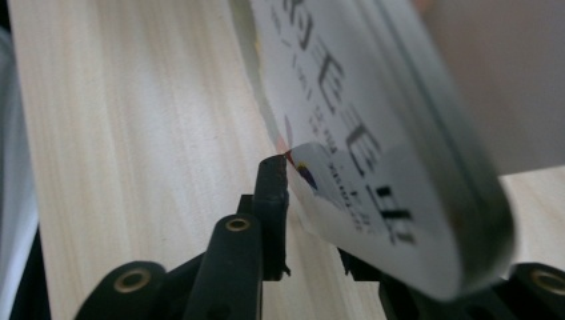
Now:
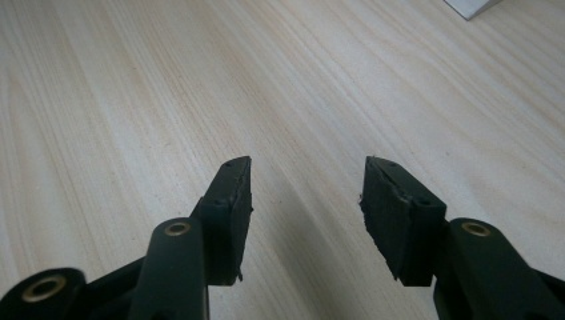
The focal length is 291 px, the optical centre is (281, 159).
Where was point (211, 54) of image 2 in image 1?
out of view
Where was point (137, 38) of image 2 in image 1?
out of view
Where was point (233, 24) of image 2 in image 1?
out of view
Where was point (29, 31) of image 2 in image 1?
out of view
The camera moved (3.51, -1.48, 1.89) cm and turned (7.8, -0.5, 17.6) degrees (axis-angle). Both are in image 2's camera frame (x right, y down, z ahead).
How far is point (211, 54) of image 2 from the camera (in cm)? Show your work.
Same point in image 1: out of view, so can't triangulate
Depth ≈ 16.3 cm
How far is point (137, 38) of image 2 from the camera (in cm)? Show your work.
Same point in image 1: out of view, so can't triangulate
Depth ≈ 17.0 cm
